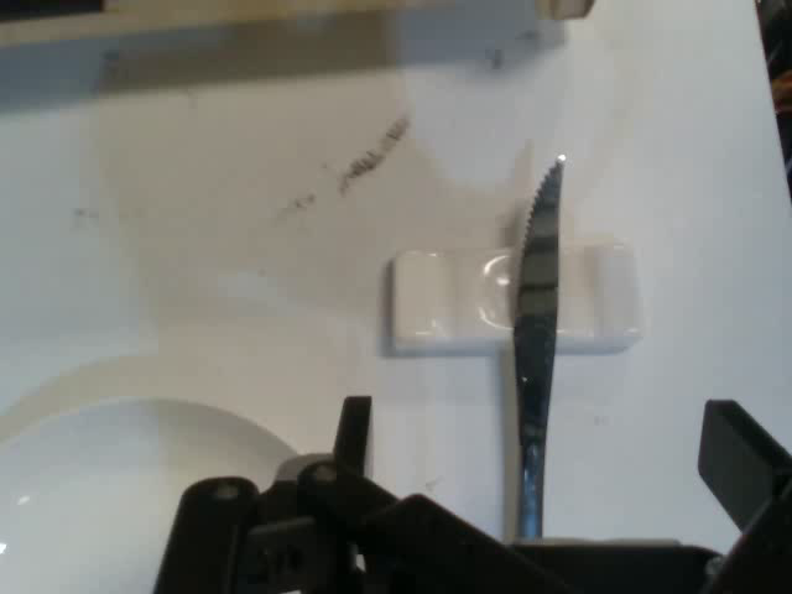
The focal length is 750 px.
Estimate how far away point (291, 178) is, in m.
0.317
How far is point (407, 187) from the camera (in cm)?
31.7
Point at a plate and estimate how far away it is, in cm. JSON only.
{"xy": [113, 483], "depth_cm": 28.9}
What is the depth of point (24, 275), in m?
0.310
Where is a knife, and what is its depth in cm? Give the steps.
Location: (537, 347)
Opposite edges: (513, 346), (555, 348)
Size in pixels = sqrt((555 - 513)^2 + (348 - 346)^2) = 42 px
True size: about 1.6 cm
Depth = focal length * true size / size in pixels = 750 * 1.6 / 42 = 28.6 cm
